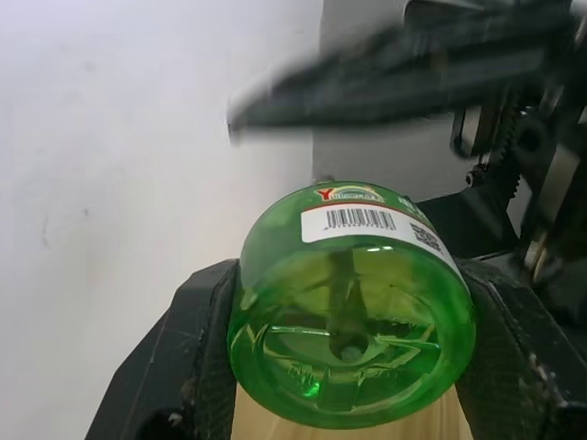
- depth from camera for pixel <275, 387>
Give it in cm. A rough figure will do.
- Pixel <275, 387> sits about 8cm away.
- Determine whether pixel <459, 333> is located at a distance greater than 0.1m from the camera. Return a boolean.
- False
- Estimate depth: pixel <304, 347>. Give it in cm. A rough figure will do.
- Pixel <304, 347> sits about 8cm away.
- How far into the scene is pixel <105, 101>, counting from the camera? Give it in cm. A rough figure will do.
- Roughly 29cm.
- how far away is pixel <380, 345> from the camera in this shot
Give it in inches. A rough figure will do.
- It's about 3in away.
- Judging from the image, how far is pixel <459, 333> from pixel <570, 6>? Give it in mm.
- The distance is about 73mm.
